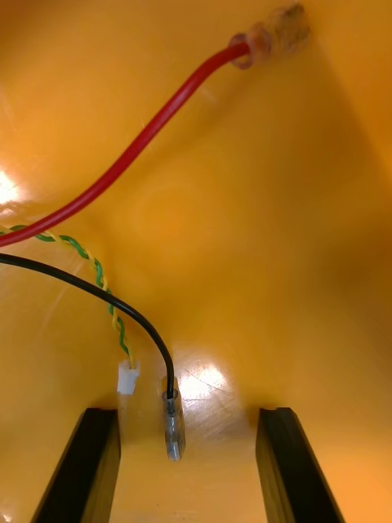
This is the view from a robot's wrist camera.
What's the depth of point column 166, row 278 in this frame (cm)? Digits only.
8.4
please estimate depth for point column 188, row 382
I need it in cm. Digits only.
9.8
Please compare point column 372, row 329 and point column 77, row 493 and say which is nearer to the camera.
point column 77, row 493
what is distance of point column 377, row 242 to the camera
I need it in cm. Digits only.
8.4
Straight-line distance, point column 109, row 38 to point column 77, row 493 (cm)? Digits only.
9.8
